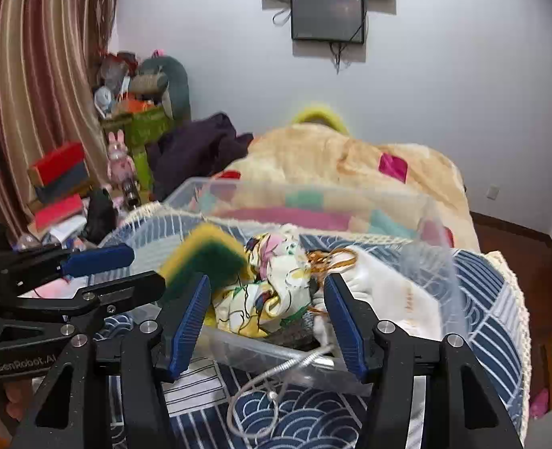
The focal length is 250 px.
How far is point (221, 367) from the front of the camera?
17.0 cm

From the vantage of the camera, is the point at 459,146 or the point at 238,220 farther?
the point at 459,146

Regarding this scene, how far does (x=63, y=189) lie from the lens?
782 millimetres

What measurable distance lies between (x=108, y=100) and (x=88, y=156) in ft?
1.475

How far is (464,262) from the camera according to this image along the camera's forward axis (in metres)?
0.207

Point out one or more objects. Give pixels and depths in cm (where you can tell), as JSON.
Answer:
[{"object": "white drawstring", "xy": [274, 373]}, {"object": "white pouch", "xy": [393, 298], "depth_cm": 13.7}, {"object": "clear plastic bin", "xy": [429, 218]}, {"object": "floral scarf", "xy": [272, 290], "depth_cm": 12.8}, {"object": "yellow-and-green sponge", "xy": [204, 258], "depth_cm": 14.4}]

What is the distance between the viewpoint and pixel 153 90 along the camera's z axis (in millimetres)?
1369

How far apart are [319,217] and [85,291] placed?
0.221 metres

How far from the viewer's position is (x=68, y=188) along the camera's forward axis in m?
0.807

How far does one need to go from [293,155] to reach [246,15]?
1.171 meters

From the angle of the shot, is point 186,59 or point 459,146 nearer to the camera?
point 459,146

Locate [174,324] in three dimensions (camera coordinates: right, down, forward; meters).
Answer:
(-0.035, 0.035, 0.077)

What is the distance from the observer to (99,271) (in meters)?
0.147

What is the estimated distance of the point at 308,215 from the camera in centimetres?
26.3

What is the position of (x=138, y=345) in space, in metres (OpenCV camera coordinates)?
(-0.043, 0.039, 0.062)

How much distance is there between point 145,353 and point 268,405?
129 millimetres

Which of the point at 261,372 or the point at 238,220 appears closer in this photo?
the point at 261,372

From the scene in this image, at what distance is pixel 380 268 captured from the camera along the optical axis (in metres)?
0.145
